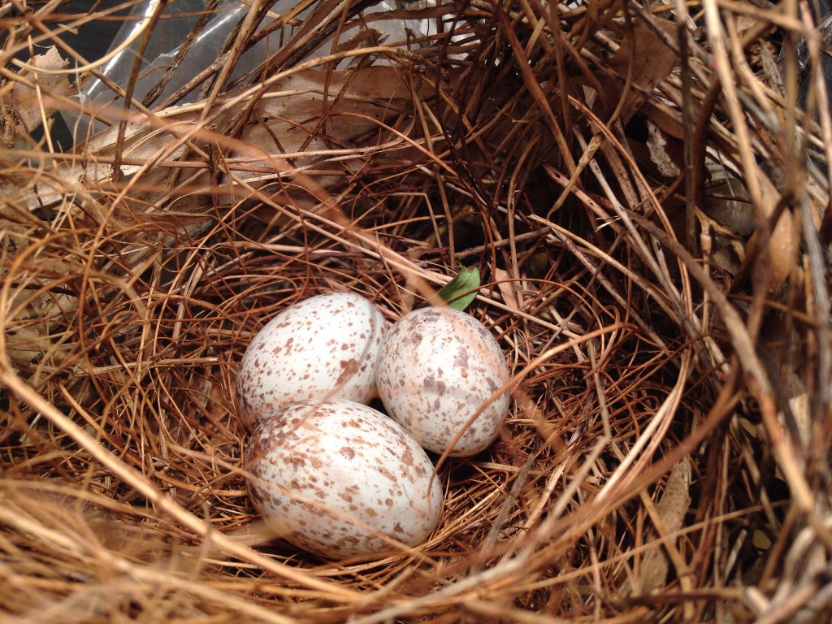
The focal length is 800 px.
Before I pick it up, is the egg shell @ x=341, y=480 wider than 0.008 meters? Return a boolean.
true
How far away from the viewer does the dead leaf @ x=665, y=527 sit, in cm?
8.9 centimeters
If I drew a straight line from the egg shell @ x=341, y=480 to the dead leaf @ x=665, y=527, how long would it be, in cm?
3.8 centimeters
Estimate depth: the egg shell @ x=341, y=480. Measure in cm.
9.7 centimeters
